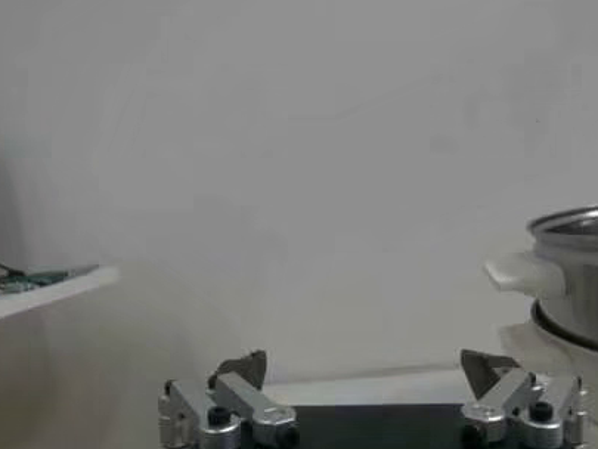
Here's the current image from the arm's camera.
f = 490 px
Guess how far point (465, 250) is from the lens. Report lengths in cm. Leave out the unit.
66.2
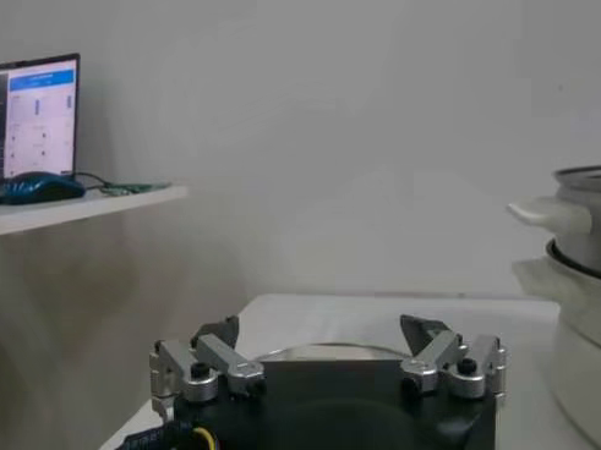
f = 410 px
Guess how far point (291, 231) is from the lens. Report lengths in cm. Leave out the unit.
75.4
